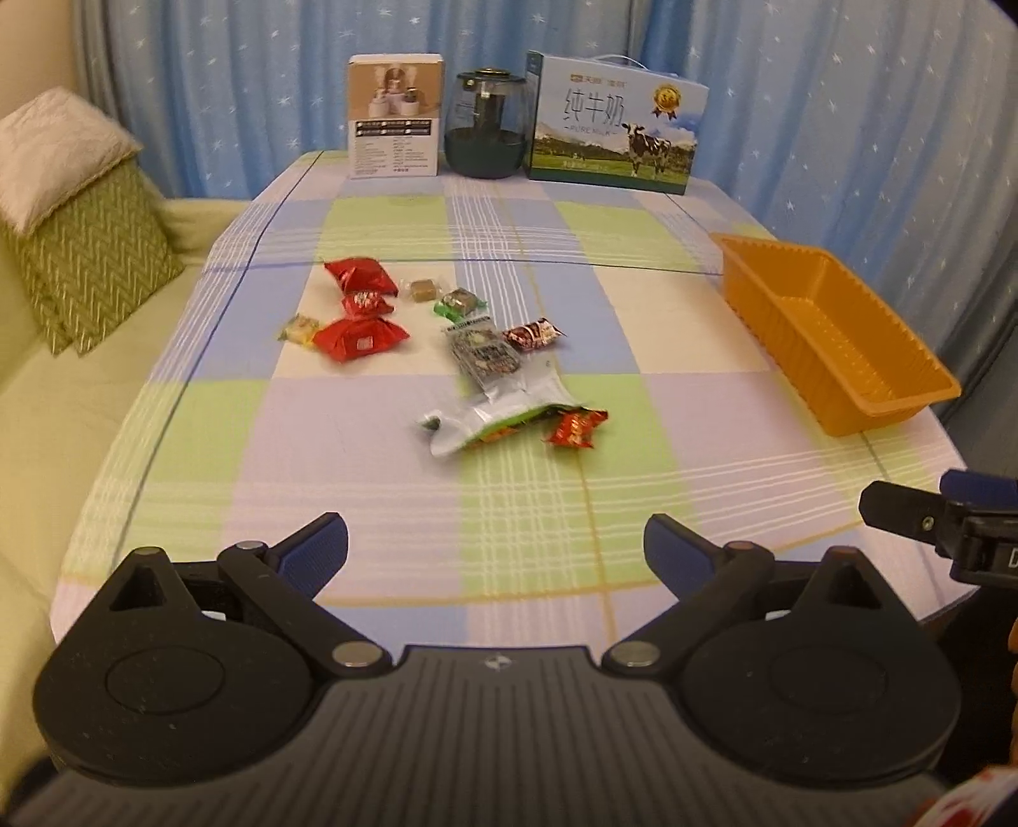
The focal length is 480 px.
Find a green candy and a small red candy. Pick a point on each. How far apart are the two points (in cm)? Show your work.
Green candy: at (460, 304), depth: about 40.0 cm
Small red candy: at (576, 428), depth: about 30.7 cm
Gap in the image plane: about 13.0 cm
Depth gap = 40.0 - 30.7 = 9.3 cm
Straight-line distance = sqrt(gap in the image plane^2 + depth gap^2) = sqrt(13.0^2 + 9.3^2) = 16.0 cm
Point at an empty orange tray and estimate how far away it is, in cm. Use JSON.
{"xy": [834, 331], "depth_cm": 47.2}
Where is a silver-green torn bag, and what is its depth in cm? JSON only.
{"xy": [490, 420], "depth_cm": 29.9}
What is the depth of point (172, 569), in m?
0.07
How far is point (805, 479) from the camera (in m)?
0.31
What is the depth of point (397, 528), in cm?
26.4
